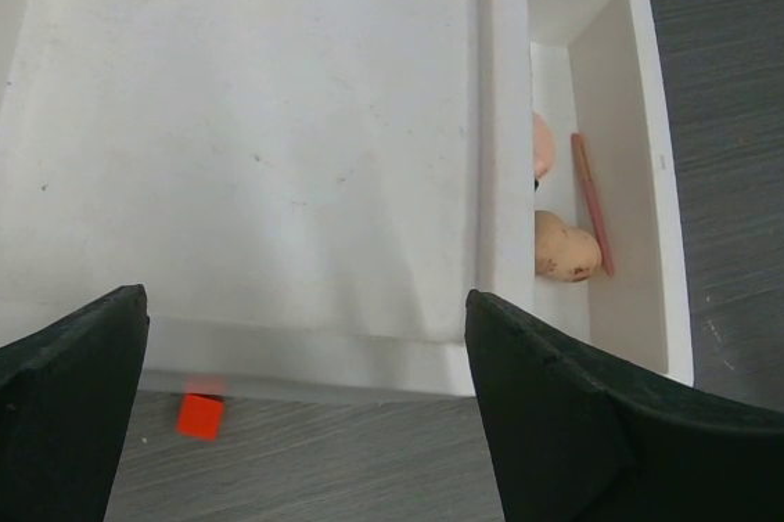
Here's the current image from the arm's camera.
### How far across, left or right, is the small red cube near (x=202, y=409) from the jaws in centimetres?
Left: 6.9 centimetres.

### How far ahead along the tool axis is the small red cube near (x=202, y=409) from the TCP in centimetres?
7.5 centimetres.

